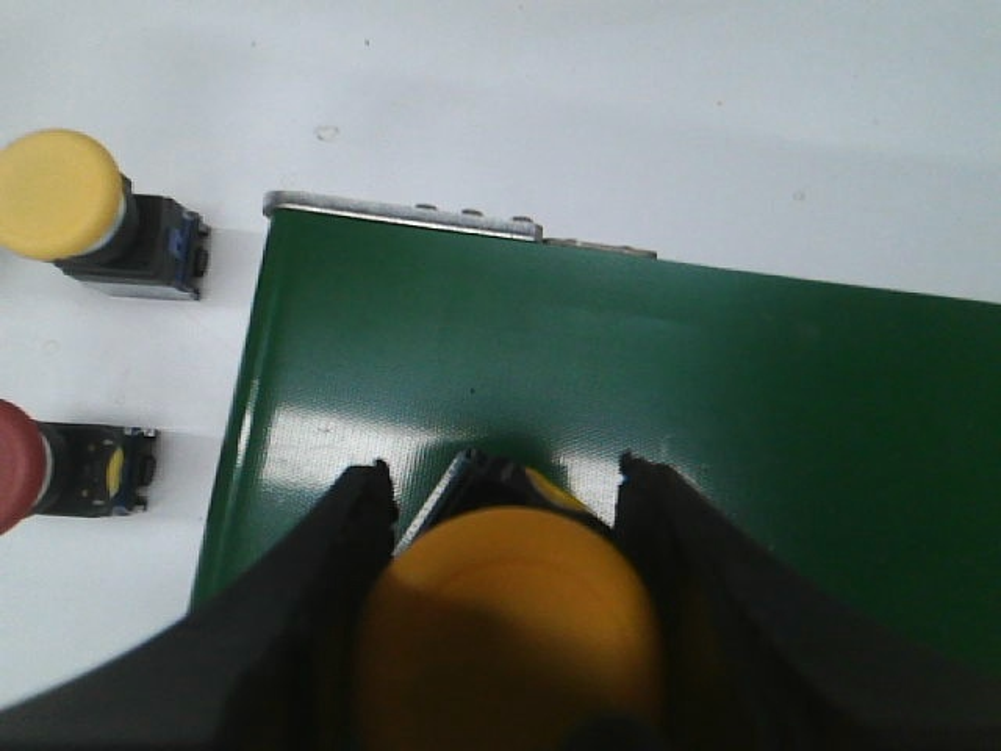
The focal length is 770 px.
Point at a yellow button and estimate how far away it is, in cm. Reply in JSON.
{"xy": [60, 179], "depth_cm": 21.3}
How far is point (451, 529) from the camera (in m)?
0.103
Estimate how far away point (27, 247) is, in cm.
21.1
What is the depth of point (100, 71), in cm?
29.9
